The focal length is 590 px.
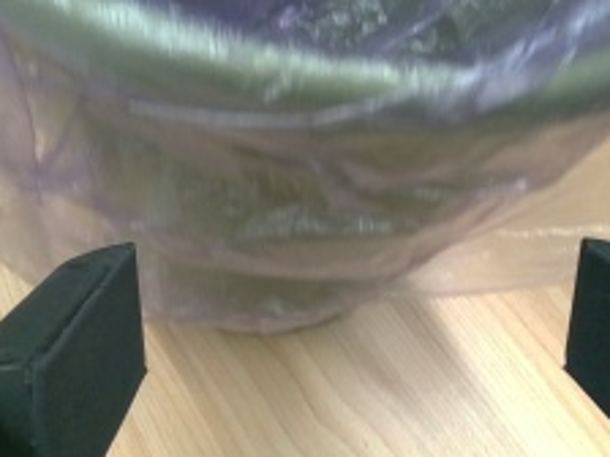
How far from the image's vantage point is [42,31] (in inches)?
3.75

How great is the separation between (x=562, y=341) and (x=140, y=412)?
0.209 meters

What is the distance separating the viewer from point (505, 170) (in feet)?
0.384

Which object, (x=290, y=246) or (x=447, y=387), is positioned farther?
(x=447, y=387)

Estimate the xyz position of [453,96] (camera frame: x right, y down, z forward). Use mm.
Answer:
(24, -22, 96)

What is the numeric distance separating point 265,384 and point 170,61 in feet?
0.650

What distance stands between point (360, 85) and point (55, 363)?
0.196 feet

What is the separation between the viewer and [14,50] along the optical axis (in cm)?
10.2

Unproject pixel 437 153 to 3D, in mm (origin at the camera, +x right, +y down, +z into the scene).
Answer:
(23, -13, 105)

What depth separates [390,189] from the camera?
116 millimetres

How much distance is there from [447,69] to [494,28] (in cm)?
13.5

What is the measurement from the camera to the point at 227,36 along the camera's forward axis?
0.094 metres

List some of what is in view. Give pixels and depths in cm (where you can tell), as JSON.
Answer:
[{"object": "bin", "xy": [314, 66], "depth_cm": 9.4}, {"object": "bag", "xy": [600, 159]}]

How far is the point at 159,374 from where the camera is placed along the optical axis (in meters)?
0.261

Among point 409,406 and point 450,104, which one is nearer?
point 450,104

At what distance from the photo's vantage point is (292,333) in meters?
0.279

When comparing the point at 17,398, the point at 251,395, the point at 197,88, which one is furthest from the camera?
the point at 251,395

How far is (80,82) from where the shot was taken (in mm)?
101
